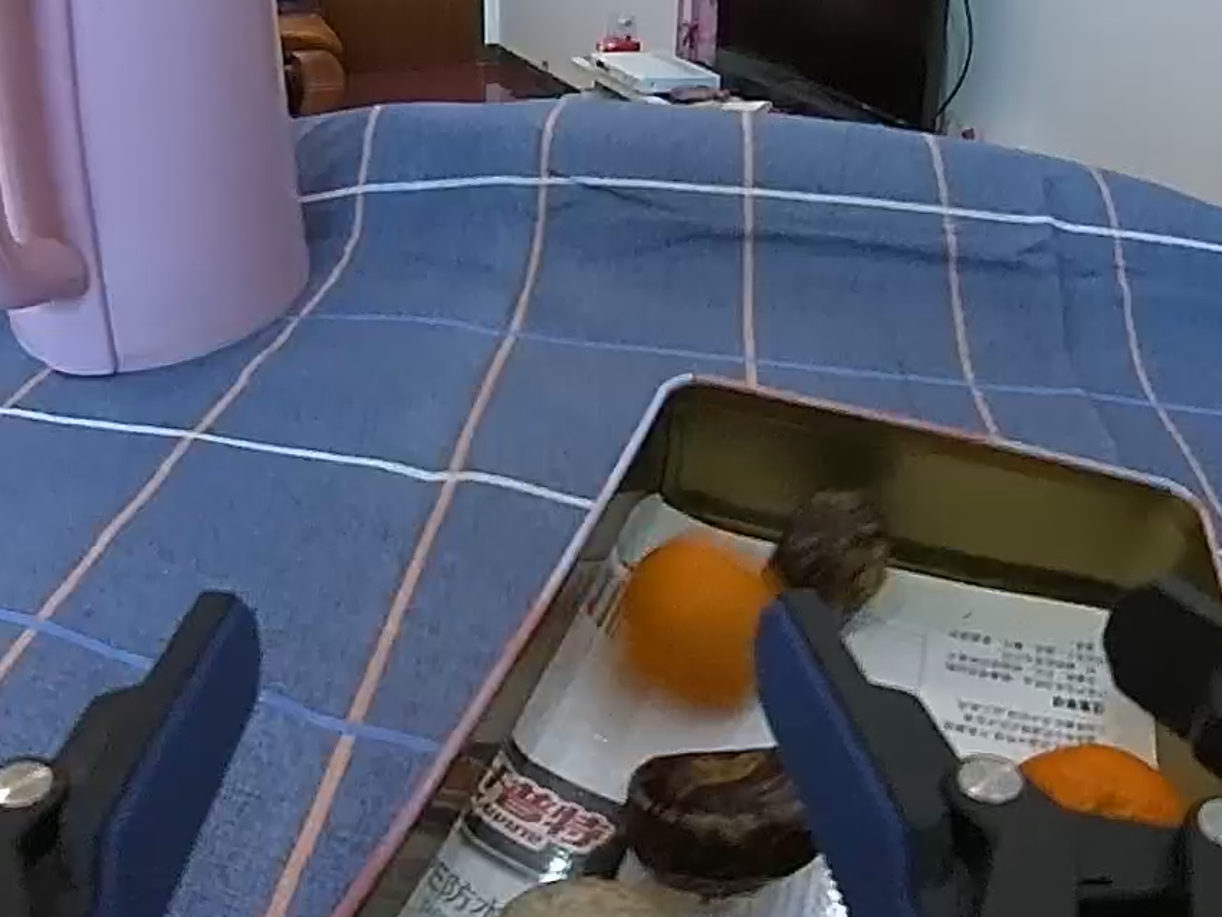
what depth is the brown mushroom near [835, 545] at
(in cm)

19.4 centimeters.

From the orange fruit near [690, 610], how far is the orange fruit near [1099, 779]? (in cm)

9.4 centimeters.

